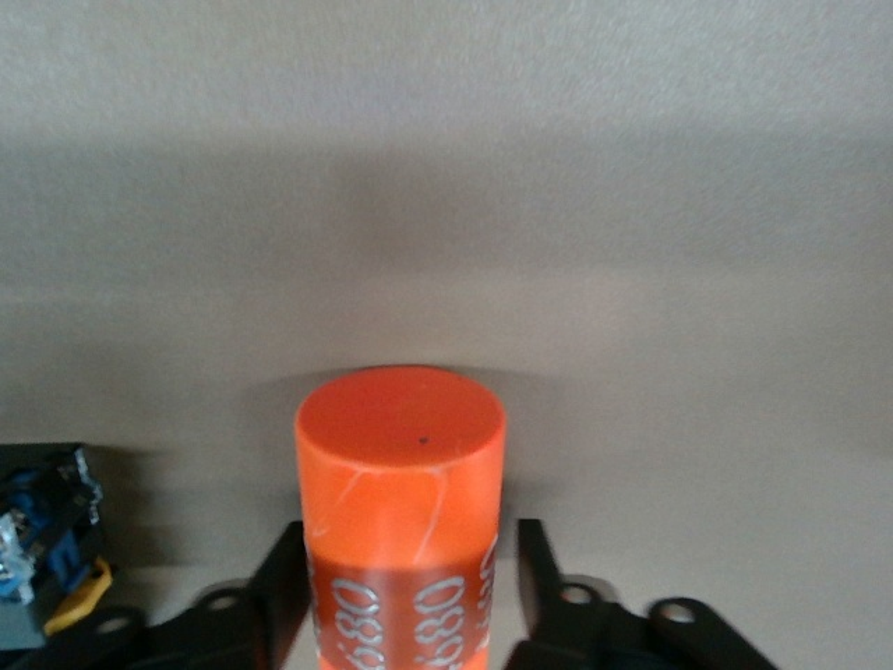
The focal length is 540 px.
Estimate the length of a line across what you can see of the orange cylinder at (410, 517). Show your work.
Physical size ≈ 4.2 cm
Endpoints: (303, 517), (500, 517)
Size in the image = 500 − 303 = 197 px
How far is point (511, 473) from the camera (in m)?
0.156
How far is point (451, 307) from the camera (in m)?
0.135
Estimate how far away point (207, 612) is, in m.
0.110
